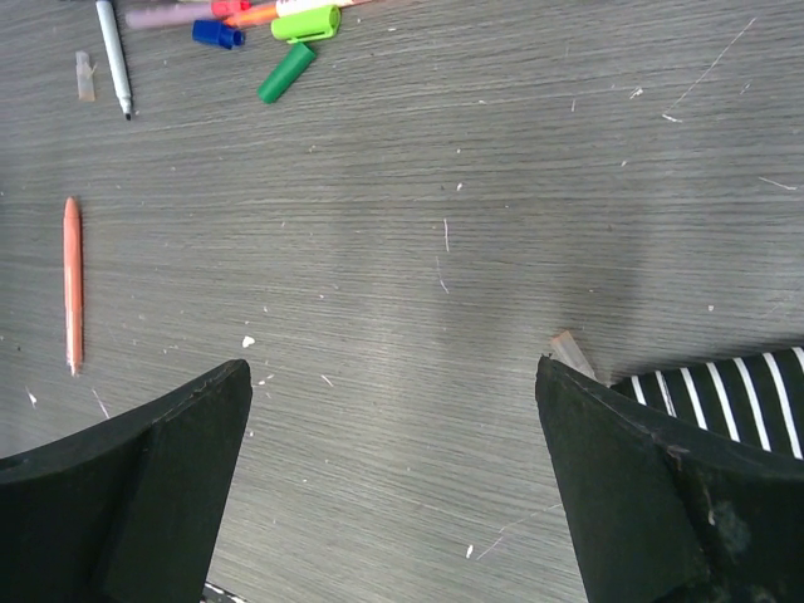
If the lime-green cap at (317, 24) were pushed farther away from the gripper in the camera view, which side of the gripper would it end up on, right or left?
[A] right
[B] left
B
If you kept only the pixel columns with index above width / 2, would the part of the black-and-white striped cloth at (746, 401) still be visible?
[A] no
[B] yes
B
